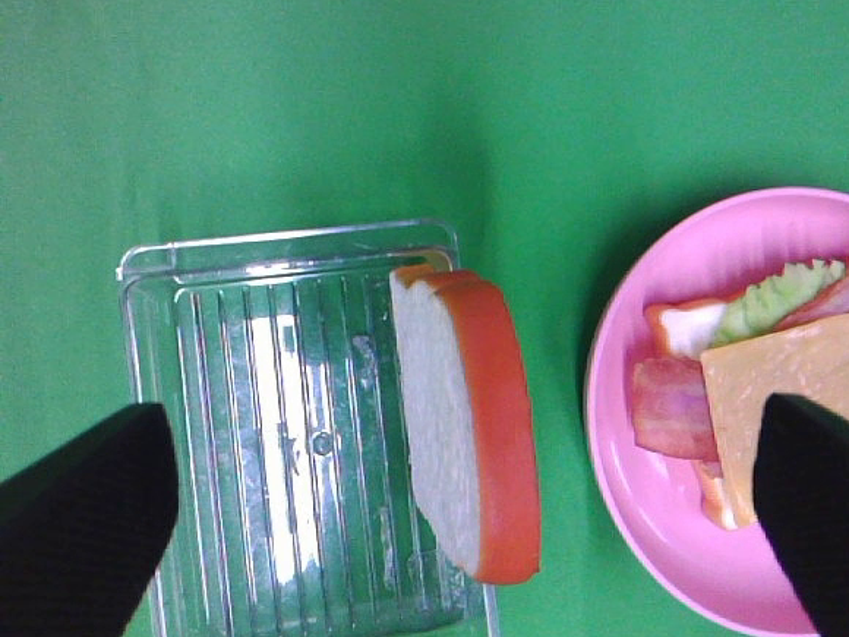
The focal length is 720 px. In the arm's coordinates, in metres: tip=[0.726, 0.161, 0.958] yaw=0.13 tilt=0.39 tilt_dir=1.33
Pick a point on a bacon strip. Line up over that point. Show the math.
Bacon strip: pixel (671, 419)
Going straight down, the gripper lands at: (390, 328)
Gap right in the image ~ 0.129 m
Gap up in the image ~ -0.041 m
Image right, in the arm's axes = (cos(yaw), sin(yaw)) = (cos(0.13), sin(0.13)) = (0.992, 0.130)
Image up, in the arm's axes = (-sin(yaw), cos(yaw)) = (-0.130, 0.992)
Move = gap right * image right + gap up * image up = 0.129 * (0.992, 0.130) + (-0.041) * (-0.130, 0.992) = (0.133, -0.024) m
Goal = tip + move = (0.726, 0.161) + (0.133, -0.024) = (0.859, 0.137) m
Distance to move = sqrt(0.133**2 + (-0.024)**2) = 0.135 m
Lined up before moving (within 0.02 m)? 0.135 >= 0.02, so no
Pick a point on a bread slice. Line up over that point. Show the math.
Bread slice: pixel (466, 401)
Going straight down, the gripper lands at: (390, 328)
Gap right in the image ~ 0.016 m
Gap up in the image ~ -0.011 m
Image right, in the arm's axes = (cos(yaw), sin(yaw)) = (cos(0.13), sin(0.13)) = (0.992, 0.130)
Image up, in the arm's axes = (-sin(yaw), cos(yaw)) = (-0.130, 0.992)
Move = gap right * image right + gap up * image up = 0.016 * (0.992, 0.130) + (-0.011) * (-0.130, 0.992) = (0.017, -0.009) m
Goal = tip + move = (0.726, 0.161) + (0.017, -0.009) = (0.743, 0.152) m
Distance to move = sqrt(0.017**2 + (-0.009)**2) = 0.019 m
Lined up before moving (within 0.02 m)? 0.019 < 0.02, so yes
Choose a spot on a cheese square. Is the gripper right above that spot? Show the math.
Cheese square: pixel (827, 360)
Going straight down, the gripper lands at: (390, 328)
Gap right in the image ~ 0.200 m
Gap up in the image ~ -0.014 m
Image right, in the arm's axes = (cos(yaw), sin(yaw)) = (cos(0.13), sin(0.13)) = (0.992, 0.130)
Image up, in the arm's axes = (-sin(yaw), cos(yaw)) = (-0.130, 0.992)
Move = gap right * image right + gap up * image up = 0.200 * (0.992, 0.130) + (-0.014) * (-0.130, 0.992) = (0.200, 0.012) m
Goal = tip + move = (0.726, 0.161) + (0.200, 0.012) = (0.926, 0.173) m
Distance to move = sqrt(0.200**2 + 0.012**2) = 0.200 m
Lined up (within 0.02 m)? 0.200 >= 0.02, so no
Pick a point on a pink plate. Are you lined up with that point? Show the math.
Pink plate: pixel (723, 573)
Going straight down, the gripper lands at: (390, 328)
Gap right in the image ~ 0.160 m
Gap up in the image ~ -0.118 m
Image right, in the arm's axes = (cos(yaw), sin(yaw)) = (cos(0.13), sin(0.13)) = (0.992, 0.130)
Image up, in the arm's axes = (-sin(yaw), cos(yaw)) = (-0.130, 0.992)
Move = gap right * image right + gap up * image up = 0.160 * (0.992, 0.130) + (-0.118) * (-0.130, 0.992) = (0.174, -0.096) m
Goal = tip + move = (0.726, 0.161) + (0.174, -0.096) = (0.900, 0.065) m
Distance to move = sqrt(0.174**2 + (-0.096)**2) = 0.199 m
Lined up (within 0.02 m)? 0.199 >= 0.02, so no
